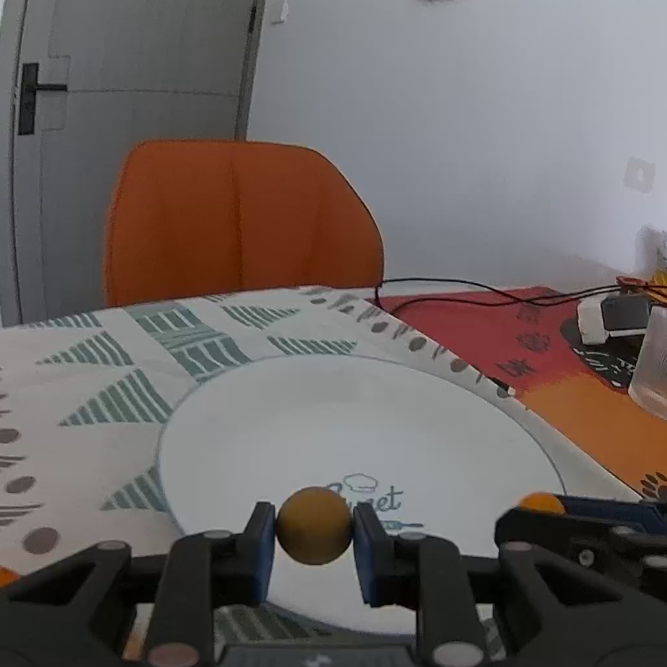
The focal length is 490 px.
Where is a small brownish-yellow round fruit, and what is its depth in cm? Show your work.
Pixel: (312, 524)
Endpoints: (313, 487), (313, 565)
Apparent size = 565 - 487 = 78 px
Physical size ≈ 2.3 cm
Distance = focal length · physical size / apparent size = 490 · 2.3 / 78 = 14.4 cm
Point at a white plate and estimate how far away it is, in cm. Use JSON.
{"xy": [360, 413], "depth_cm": 29.9}
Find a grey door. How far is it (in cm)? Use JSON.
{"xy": [125, 94], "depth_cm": 121.4}
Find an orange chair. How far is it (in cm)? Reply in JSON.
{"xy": [243, 224], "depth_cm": 73.3}
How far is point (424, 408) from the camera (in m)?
0.301
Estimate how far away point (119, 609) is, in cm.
7.9
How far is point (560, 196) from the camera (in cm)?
73.8
